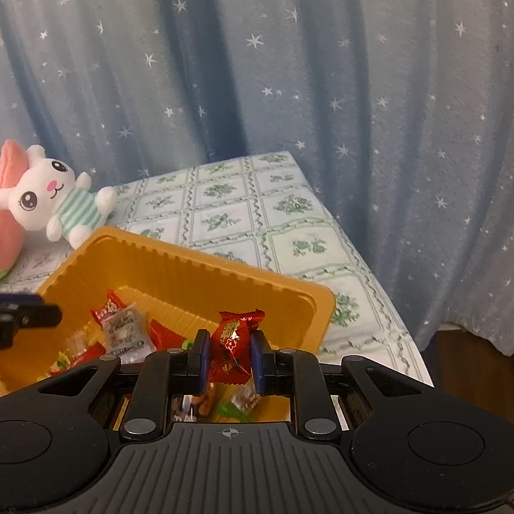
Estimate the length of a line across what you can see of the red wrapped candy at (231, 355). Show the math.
Actual size ≈ 3.3 cm
Endpoints: (225, 384), (240, 313)
Size in pixels = √((240 - 225)² + (384 - 313)²) = 73 px
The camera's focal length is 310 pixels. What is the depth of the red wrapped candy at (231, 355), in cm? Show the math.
Depth = focal length · actual size / size in pixels = 310 · 3.3 / 73 = 14.0 cm
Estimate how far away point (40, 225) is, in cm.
39.0
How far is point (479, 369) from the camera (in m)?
0.81
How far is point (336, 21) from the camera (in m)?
0.41
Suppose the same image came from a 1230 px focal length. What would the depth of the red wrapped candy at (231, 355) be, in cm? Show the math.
Depth = focal length · actual size / size in pixels = 1230 · 3.3 / 73 = 55.6 cm
